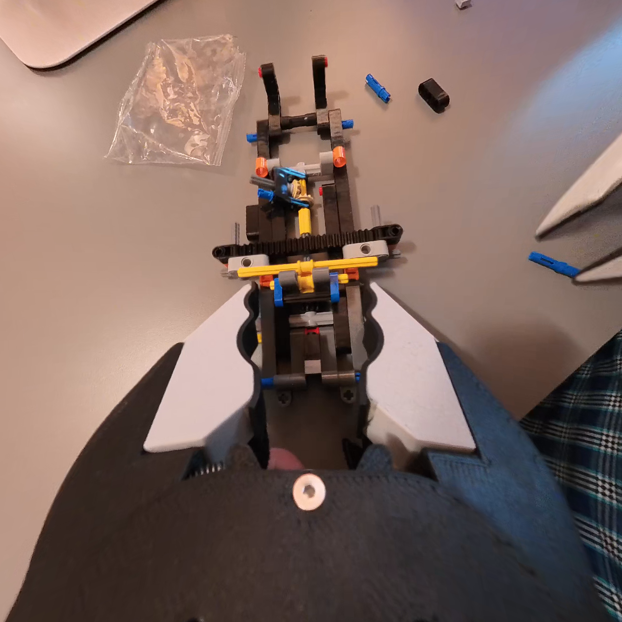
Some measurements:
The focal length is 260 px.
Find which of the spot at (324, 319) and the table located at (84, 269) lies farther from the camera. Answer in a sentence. Of the two, the spot at (324, 319) and the table located at (84, 269), the farther is the table located at (84, 269).
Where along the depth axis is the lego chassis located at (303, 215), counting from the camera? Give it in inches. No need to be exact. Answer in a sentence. In this image, the depth of the lego chassis located at (303, 215) is roughly 6 inches.
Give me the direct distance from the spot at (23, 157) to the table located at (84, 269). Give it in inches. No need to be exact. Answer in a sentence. Taking depth into account, the spot at (23, 157) and the table located at (84, 269) are 4 inches apart.
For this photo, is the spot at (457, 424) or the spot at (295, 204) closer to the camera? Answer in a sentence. Weighing the spot at (457, 424) against the spot at (295, 204) for camera distance, the nearer is the spot at (457, 424).
